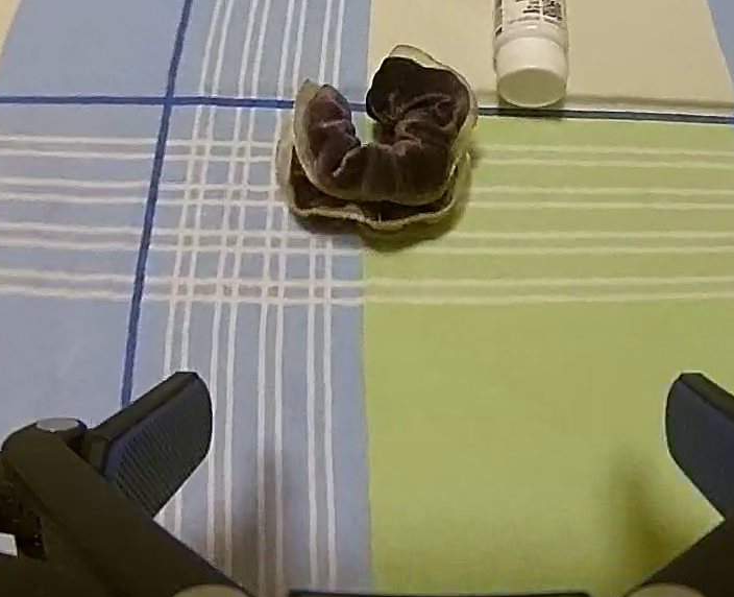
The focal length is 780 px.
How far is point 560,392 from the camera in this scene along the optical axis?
0.235 meters

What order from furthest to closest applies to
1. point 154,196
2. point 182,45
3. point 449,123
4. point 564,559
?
point 182,45 → point 154,196 → point 449,123 → point 564,559

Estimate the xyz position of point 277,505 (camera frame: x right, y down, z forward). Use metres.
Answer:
(-0.026, 0.060, 0.220)

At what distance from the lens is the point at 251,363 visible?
9.32 inches

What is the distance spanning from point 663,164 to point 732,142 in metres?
0.034

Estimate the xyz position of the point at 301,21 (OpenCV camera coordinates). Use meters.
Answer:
(-0.026, -0.105, 0.286)

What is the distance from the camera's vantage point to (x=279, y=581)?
0.212 meters

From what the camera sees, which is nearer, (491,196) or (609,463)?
(609,463)

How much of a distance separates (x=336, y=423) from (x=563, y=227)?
0.330ft

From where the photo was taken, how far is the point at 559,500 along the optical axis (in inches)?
8.73

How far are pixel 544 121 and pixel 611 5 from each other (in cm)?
7.0

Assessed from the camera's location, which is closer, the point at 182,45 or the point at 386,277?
the point at 386,277

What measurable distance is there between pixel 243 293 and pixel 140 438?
0.133 m

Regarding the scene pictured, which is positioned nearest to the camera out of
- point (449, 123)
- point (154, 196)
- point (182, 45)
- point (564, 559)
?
point (564, 559)

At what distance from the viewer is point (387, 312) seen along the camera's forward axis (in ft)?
0.801

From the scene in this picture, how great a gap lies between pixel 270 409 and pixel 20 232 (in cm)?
10.7

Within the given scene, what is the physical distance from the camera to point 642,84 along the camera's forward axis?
0.280m

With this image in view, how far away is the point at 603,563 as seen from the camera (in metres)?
0.214

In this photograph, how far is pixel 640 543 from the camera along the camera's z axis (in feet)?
0.711

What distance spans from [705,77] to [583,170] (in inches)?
2.92

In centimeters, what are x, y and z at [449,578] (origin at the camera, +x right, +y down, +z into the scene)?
(2.2, 8.1, 21.2)

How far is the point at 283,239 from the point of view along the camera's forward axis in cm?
25.3

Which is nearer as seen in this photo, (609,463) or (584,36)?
(609,463)
